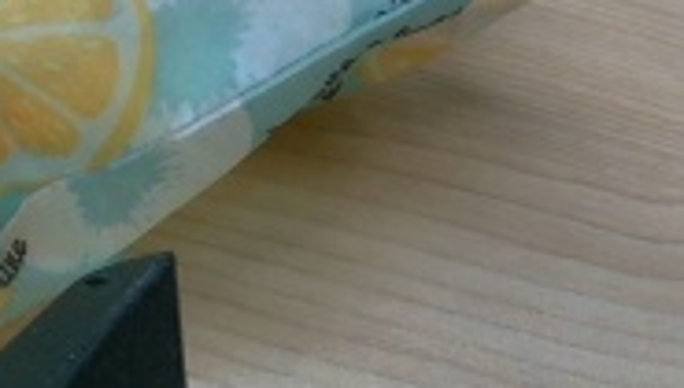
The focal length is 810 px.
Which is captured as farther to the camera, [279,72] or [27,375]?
[279,72]

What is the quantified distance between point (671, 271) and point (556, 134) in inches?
1.57

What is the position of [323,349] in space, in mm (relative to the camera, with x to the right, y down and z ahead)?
(-3, 29, 150)

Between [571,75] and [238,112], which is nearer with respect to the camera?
[238,112]

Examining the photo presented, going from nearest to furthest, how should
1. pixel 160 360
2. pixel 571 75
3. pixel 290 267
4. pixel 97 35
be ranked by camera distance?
1. pixel 160 360
2. pixel 97 35
3. pixel 290 267
4. pixel 571 75

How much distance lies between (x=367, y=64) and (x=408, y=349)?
53 mm

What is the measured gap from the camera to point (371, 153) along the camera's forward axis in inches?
6.96

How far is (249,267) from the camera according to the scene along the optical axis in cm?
16.2

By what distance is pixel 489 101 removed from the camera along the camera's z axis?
0.182 metres

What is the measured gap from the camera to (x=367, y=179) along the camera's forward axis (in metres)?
0.172

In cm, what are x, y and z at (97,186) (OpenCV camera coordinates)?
(-3.9, -0.1, 13.5)

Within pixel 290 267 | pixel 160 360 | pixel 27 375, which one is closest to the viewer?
pixel 27 375

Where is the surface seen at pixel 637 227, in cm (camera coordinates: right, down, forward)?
(6.0, 0.7, 15.9)

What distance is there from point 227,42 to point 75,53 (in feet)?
0.080

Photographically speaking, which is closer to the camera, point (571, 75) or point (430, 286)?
point (430, 286)

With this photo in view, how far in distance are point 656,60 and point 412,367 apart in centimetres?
9.6

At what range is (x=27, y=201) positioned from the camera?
13.9 centimetres

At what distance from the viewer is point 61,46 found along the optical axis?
135 mm

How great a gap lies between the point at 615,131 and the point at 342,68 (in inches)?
2.64

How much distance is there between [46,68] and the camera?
0.134m

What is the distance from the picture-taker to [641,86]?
0.593 feet

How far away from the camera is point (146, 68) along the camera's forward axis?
138 mm
